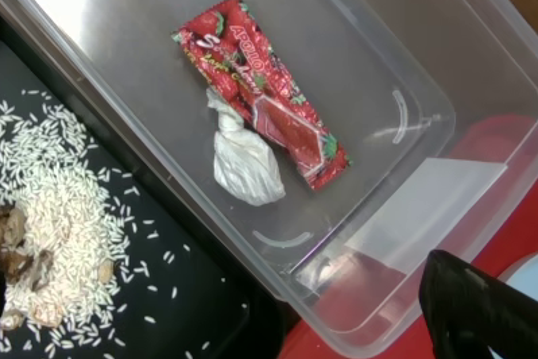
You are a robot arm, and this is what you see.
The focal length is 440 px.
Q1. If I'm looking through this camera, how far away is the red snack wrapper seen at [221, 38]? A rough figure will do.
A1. 11 in

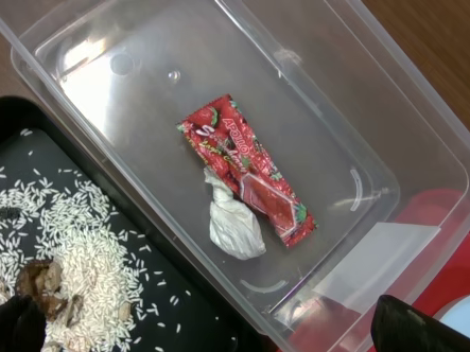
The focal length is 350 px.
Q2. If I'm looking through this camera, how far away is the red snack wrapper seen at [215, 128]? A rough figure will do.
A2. 11 in

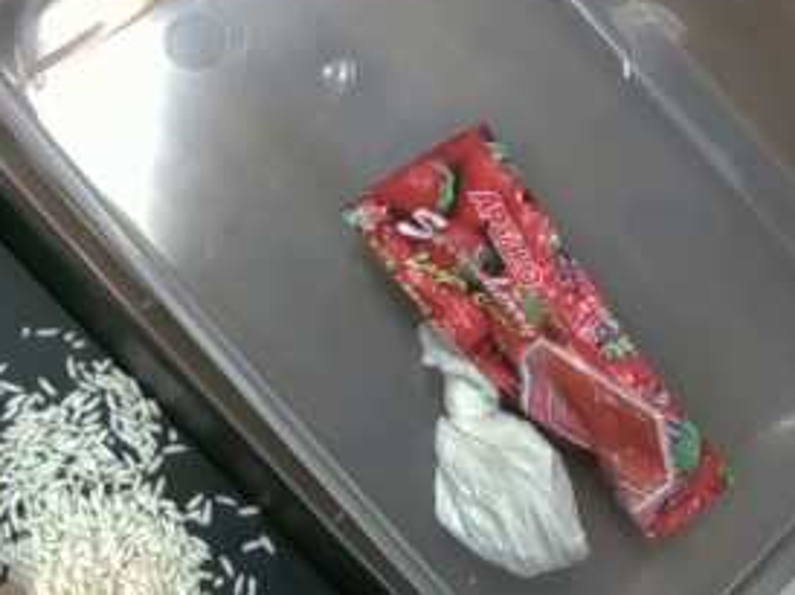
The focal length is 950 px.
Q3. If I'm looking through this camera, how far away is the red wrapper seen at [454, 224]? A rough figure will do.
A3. 11 in

